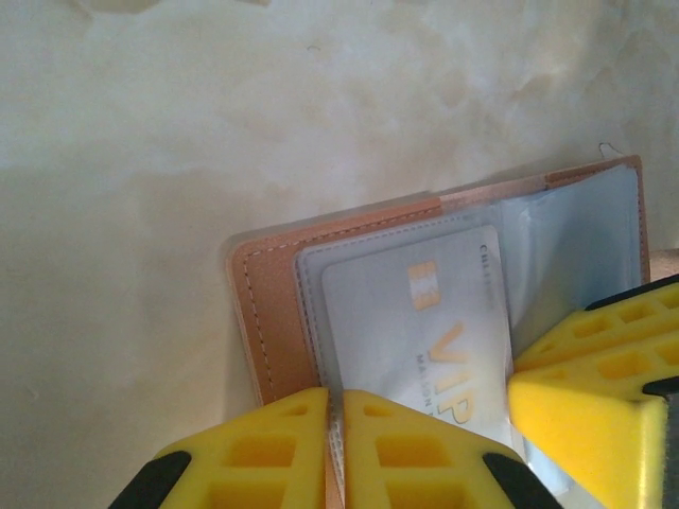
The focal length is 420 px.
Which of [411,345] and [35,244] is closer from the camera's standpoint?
[35,244]

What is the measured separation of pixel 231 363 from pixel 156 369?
1.5 centimetres

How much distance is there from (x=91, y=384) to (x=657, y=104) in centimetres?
22.0

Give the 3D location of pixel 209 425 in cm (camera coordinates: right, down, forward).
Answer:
(-2.5, 3.5, 8.6)

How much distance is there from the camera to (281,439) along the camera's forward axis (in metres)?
0.070

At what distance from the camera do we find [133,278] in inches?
3.06

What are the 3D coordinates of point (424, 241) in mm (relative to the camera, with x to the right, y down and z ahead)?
(23, -4, 105)

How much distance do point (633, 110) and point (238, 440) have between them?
7.31 inches

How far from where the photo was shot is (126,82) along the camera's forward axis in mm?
75

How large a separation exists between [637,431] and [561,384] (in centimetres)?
1.9

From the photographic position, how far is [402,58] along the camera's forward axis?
10.6 centimetres

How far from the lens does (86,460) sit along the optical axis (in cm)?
7.5

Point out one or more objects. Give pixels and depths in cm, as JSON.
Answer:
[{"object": "counter", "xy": [159, 159], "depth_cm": 7.9}, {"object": "credit card", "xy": [424, 318], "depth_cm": 10.5}, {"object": "card holder", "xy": [274, 318], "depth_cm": 8.9}]

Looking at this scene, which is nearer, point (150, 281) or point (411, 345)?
point (150, 281)

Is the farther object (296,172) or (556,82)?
(556,82)

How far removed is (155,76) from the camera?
0.078 m

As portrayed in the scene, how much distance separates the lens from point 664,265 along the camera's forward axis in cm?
17.9

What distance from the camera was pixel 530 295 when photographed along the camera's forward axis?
12.4 cm
